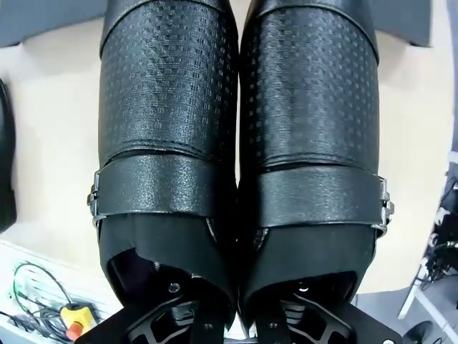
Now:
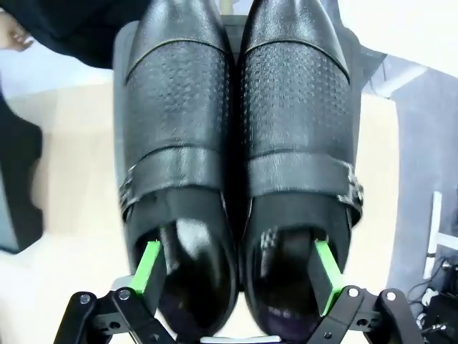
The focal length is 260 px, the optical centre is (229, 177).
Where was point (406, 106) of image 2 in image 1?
hidden
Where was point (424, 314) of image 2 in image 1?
[436, 234]
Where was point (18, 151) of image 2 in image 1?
out of view
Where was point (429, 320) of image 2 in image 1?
[442, 238]
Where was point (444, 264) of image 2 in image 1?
[454, 187]
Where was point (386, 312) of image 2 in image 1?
on the gripper
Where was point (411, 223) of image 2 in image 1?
hidden
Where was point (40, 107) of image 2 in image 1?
out of view
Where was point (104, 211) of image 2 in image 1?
out of view
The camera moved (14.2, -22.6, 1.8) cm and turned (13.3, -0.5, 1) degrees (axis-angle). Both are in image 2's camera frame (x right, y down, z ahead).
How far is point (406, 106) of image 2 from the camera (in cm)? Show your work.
In image 1: hidden, so can't triangulate
Estimated depth ≈ 118.3 cm
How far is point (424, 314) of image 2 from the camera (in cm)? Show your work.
In image 1: (436, 234)
Lens distortion: too large to triangulate
Estimated depth ≈ 108.6 cm
